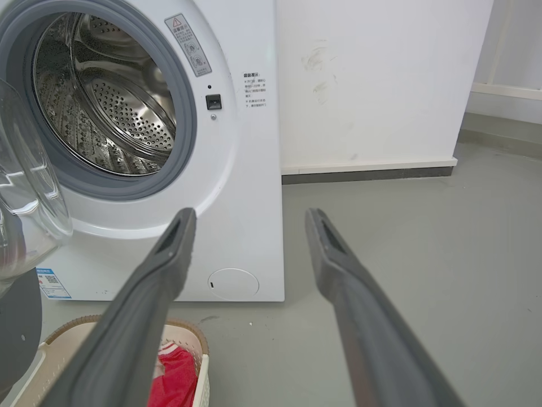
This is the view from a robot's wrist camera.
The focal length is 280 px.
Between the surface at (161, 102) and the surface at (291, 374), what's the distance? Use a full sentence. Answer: In the real scene, the surface at (161, 102) and the surface at (291, 374) are separated by 29.2 in, point to point.
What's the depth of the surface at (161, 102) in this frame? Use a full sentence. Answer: The surface at (161, 102) has a depth from the camera of 30.0 in.
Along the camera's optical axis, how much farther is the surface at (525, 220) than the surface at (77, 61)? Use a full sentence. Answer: Behind the surface at (77, 61), at a greater camera distance, sits the surface at (525, 220), by 7.3 in.
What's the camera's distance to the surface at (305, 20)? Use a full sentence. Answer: The estimated depth of the surface at (305, 20) from the camera is 33.1 in.
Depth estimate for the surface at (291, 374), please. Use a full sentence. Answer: As far as I can tell, the surface at (291, 374) is 21.6 in from the camera.
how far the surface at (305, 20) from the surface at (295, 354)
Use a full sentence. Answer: The real-world distance between the surface at (305, 20) and the surface at (295, 354) is approximately 35.3 in.
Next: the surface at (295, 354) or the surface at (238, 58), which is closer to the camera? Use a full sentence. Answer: In this photo, of the surface at (295, 354) and the surface at (238, 58), the one closer to the camera is the surface at (238, 58).
